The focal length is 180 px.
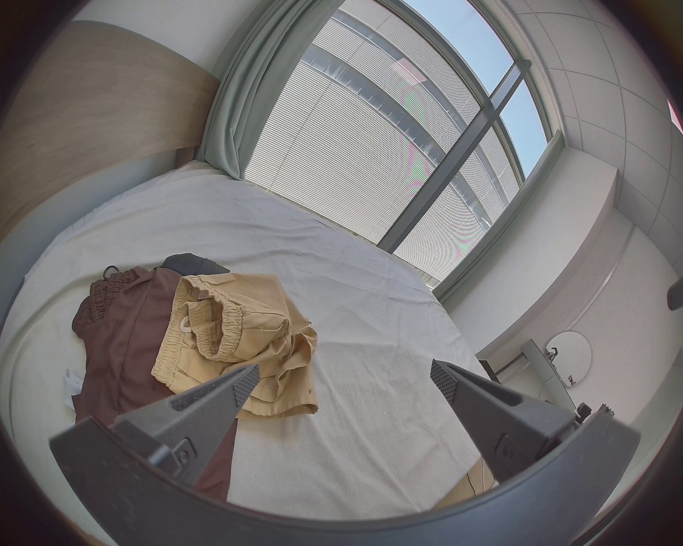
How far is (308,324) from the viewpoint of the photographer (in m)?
0.416

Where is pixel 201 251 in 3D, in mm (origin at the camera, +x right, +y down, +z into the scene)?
(-369, -59, 414)

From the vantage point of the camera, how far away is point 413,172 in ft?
4.335

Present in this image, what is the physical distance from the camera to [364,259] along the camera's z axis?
109.9 cm

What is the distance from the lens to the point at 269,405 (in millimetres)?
253

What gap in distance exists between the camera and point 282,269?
1.897 feet

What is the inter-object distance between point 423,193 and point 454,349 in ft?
4.021

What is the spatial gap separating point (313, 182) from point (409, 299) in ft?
3.251

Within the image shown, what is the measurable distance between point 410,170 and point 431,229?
58.7 cm

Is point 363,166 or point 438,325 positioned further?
point 363,166

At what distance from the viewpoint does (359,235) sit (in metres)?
1.569

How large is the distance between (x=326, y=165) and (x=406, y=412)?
1.347 meters

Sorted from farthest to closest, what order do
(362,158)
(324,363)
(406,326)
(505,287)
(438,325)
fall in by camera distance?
(505,287)
(362,158)
(438,325)
(406,326)
(324,363)

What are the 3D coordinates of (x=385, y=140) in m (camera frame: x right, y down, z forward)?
(0.309, -0.943, 1.105)

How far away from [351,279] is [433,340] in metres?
0.506

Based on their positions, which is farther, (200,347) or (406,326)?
(406,326)

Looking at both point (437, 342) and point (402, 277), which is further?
point (402, 277)

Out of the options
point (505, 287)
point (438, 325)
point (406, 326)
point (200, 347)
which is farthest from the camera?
point (505, 287)

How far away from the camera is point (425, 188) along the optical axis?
1.403 m

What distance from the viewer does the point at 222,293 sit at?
282mm

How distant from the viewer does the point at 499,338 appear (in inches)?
61.62

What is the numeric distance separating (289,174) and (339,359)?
114.2 centimetres

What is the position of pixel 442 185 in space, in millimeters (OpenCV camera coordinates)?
(829, -730, 1306)
